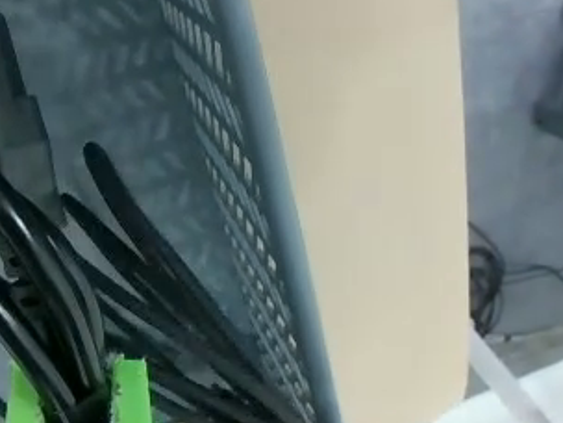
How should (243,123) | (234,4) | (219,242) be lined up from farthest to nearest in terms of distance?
(219,242) → (243,123) → (234,4)

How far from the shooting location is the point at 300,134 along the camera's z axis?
1.035ft

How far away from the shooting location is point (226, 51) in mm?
179

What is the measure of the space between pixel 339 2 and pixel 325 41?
0.019 metres

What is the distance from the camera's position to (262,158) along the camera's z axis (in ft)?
0.644

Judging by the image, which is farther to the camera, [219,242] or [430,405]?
[430,405]

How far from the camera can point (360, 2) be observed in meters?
0.288

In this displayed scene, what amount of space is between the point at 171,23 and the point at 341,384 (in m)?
0.243

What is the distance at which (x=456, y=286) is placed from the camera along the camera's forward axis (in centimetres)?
38.7

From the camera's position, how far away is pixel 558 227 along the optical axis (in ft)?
4.978

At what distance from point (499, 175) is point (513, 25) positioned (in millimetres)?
334

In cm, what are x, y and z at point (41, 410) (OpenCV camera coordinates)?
(-4.4, 3.6, 11.3)

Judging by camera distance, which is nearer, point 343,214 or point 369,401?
point 343,214

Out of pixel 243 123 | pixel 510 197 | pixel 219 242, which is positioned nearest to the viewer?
pixel 243 123

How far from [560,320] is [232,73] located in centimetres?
168.4

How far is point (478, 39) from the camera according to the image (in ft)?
4.126

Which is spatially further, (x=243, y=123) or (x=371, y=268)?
(x=371, y=268)

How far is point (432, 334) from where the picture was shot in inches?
15.65

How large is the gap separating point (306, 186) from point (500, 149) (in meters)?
1.153

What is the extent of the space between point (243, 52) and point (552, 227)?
1.491 m

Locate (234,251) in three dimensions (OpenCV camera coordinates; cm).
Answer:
(-2.2, 1.9, 31.8)

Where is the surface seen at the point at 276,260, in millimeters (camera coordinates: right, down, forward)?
(-2, 16, 218)

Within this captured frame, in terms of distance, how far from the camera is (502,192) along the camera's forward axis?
4.700ft
